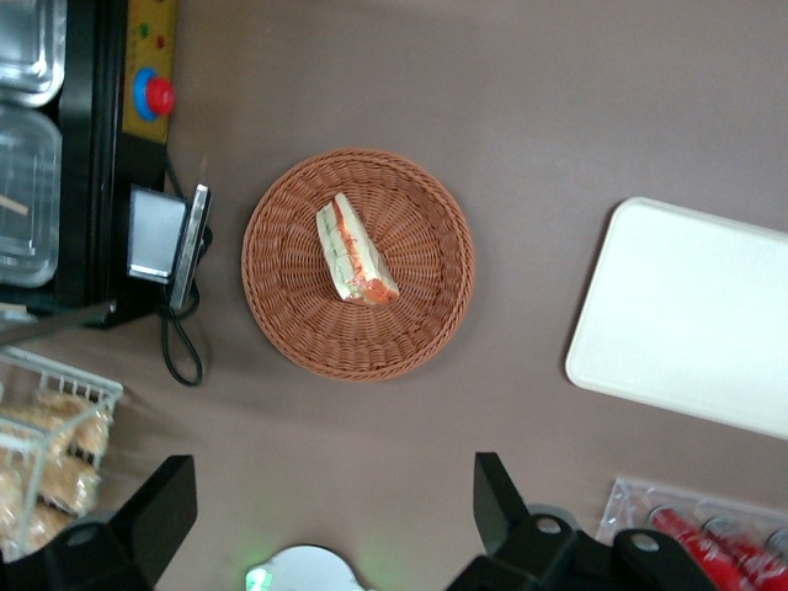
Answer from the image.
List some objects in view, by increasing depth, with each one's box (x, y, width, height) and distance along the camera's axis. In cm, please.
- wrapped bread: [316, 193, 83, 114]; 52.7 cm
- clear plastic container: [0, 105, 62, 183]; 53.5 cm
- red emergency stop button: [145, 76, 30, 40]; 55.6 cm
- red soda can: [648, 505, 104, 86]; 60.5 cm
- red soda can: [704, 516, 84, 75]; 61.6 cm
- round brown wicker basket: [241, 149, 233, 233]; 62.9 cm
- white wire basket: [0, 347, 123, 214]; 64.1 cm
- wrapped bread: [27, 504, 47, 49]; 64.2 cm
- wrapped bread: [0, 404, 74, 52]; 64.2 cm
- wrapped bread: [39, 456, 61, 59]; 65.0 cm
- white rectangular tray: [566, 197, 222, 241]; 65.1 cm
- wrapped bread: [37, 390, 74, 66]; 66.4 cm
- clear plastic bin: [596, 478, 192, 66]; 70.5 cm

